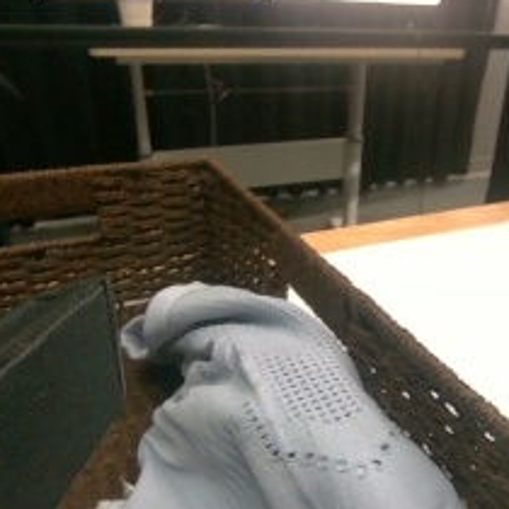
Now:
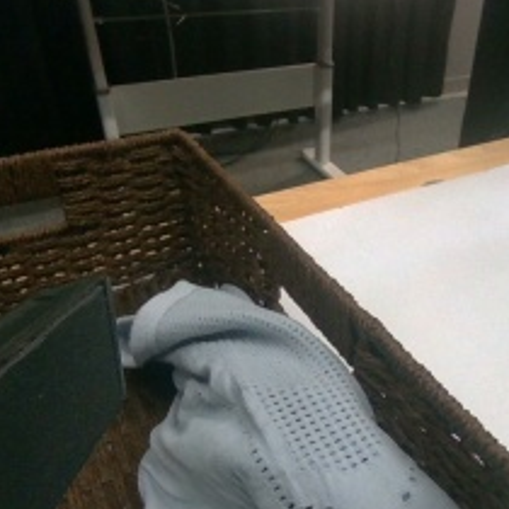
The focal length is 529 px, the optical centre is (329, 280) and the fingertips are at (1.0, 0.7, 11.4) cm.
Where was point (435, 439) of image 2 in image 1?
[416, 401]
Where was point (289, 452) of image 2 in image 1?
[278, 405]
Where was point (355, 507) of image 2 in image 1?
[335, 453]
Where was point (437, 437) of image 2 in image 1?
[417, 397]
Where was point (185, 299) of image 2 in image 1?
[197, 290]
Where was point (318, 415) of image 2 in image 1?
[308, 377]
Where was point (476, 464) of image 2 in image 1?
[451, 414]
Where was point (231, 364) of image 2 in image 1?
[233, 338]
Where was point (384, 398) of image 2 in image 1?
[373, 374]
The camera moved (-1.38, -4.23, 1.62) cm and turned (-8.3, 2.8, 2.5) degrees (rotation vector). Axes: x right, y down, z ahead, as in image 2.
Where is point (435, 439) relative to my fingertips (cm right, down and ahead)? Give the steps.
In image 1: (416, 401)
Lens distortion: small
With the camera's turn undone = (416, 401) rotated by (8.3, -2.8, -2.5) degrees = (391, 319)
Parallax in y = 319 - 439 = -120 px
Pixels from centre = 319 - 280 = 39 px
Depth = (focal length · move down - pixels from centre · move ahead) / parallax = (529 · (-4.23) - 39 · 1.62) / (-120) = (-2237.67 - 63.18) / (-120) = -2300.85 / (-120) = 19.2 cm
Right of the camera = (x - centre x) · depth / focal length = (435 - 329) · 19.2 / 529 = 3.8 cm
Down from the camera = (y - centre y) · depth / focal length = (439 - 280) · 19.2 / 529 = 5.8 cm
Offset = (right, down, depth) - fingertips = (3.8, 5.8, 19.2) - (1.0, 0.7, 11.4) = (2.8, 5.1, 7.8) cm
Between the fingers? no
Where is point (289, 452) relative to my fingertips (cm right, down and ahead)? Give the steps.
In image 1: (278, 405)
Lens distortion: small
With the camera's turn undone = (278, 405) rotated by (8.3, -2.8, -2.5) degrees = (257, 329)
Parallax in y = 329 - 452 = -123 px
Pixels from centre = 329 - 280 = 49 px
Depth = (focal length · move down - pixels from centre · move ahead) / parallax = (529 · (-4.23) - 49 · 1.62) / (-123) = (-2237.67 - 79.38) / (-123) = -2317.05 / (-123) = 18.8 cm
Right of the camera = (x - centre x) · depth / focal length = (289 - 329) · 18.8 / 529 = -1.4 cm
Down from the camera = (y - centre y) · depth / focal length = (452 - 280) · 18.8 / 529 = 6.1 cm
Offset = (right, down, depth) - fingertips = (-1.4, 6.1, 18.8) - (1.0, 0.7, 11.4) = (-2.4, 5.4, 7.4) cm
Between the fingers? no
